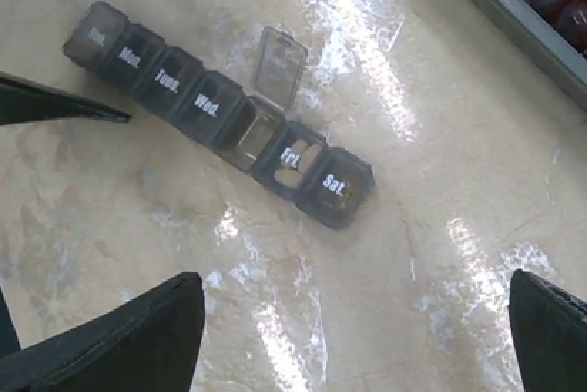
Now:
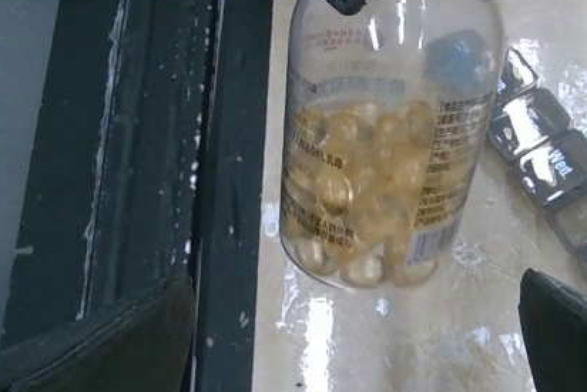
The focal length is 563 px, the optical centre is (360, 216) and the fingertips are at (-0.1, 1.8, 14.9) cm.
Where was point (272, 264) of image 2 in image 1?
[20, 301]
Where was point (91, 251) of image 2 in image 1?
out of view
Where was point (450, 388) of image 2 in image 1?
[207, 335]
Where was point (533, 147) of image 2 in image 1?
[182, 102]
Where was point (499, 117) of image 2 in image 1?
[152, 89]
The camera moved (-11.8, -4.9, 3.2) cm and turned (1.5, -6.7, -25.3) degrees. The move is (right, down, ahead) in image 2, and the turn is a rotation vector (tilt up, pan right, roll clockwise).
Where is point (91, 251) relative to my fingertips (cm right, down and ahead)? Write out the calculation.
In image 1: out of view, so can't triangulate
Depth by eye ≈ 33.1 cm
Right of the camera = (x − centre x) × depth / focal length = (91 − 360) × 33.1 / 563 = -15.8 cm
Down from the camera = (y − centre y) × depth / focal length = (251 − 216) × 33.1 / 563 = 2.1 cm
Offset = (right, down, depth) − fingertips = (-15.8, 2.1, 33.1) − (-0.1, 1.8, 14.9) = (-15.7, 0.3, 18.2) cm
Between the fingers? no
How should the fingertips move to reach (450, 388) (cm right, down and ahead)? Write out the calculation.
In image 1: (207, 335)
Lens distortion: small
With the camera's turn undone = (207, 335) rotated by (-1.5, 6.7, 25.3) degrees = (235, 285)
Parallax in x = 235 − 450 = -215 px
Pixels from centre = 235 − 360 = -125 px
Depth = (focal length × move right − pixels from centre × move ahead) / parallax = (563 × (-11.8) − (-125) × 3.2) / (-215) = (-6643.4 − (-400)) / (-215) = -6243.4 / (-215) = 29.0 cm
Right of the camera = (x − centre x) × depth / focal length = (450 − 360) × 29.0 / 563 = 4.6 cm
Down from the camera = (y − centre y) × depth / focal length = (388 − 216) × 29.0 / 563 = 8.9 cm
Offset = (right, down, depth) − fingertips = (4.6, 8.9, 29.0) − (-0.1, 1.8, 14.9) = (4.7, 7.1, 14.1) cm
Between the fingers? no
